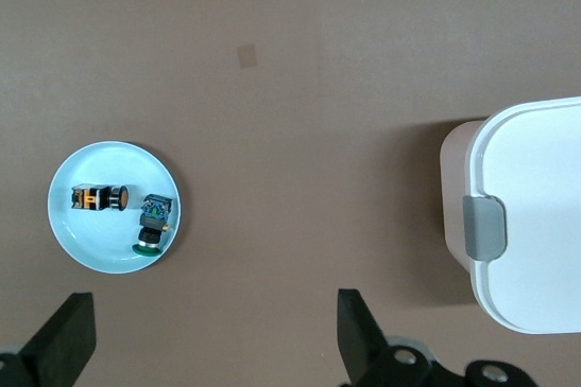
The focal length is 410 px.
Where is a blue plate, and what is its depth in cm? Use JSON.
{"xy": [98, 239], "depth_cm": 58.1}
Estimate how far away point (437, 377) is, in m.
0.100
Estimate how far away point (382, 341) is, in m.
0.115
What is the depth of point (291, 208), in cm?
56.8
